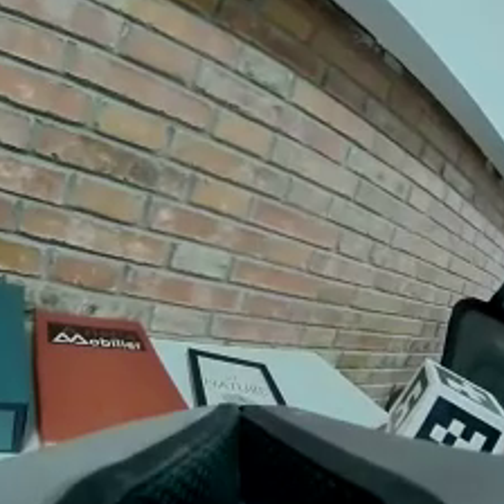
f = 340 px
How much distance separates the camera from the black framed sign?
517 millimeters
